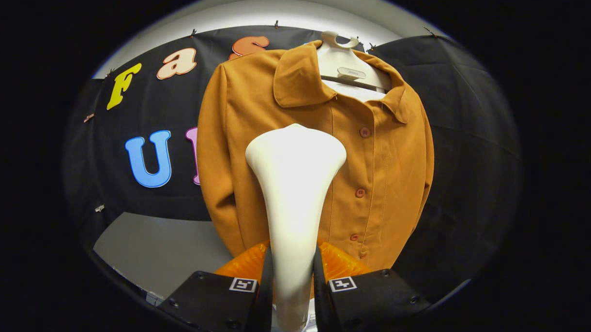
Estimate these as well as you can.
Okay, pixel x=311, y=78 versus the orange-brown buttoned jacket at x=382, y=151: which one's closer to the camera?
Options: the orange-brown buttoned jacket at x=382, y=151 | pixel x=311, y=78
pixel x=311, y=78
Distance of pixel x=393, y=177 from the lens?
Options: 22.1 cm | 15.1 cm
22.1 cm
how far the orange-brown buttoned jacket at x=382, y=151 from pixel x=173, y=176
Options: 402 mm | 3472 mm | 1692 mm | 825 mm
825 mm
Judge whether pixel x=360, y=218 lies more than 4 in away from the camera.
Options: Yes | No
Yes
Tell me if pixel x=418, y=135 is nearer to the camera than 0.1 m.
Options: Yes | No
No
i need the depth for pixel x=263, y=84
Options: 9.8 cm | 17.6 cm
17.6 cm
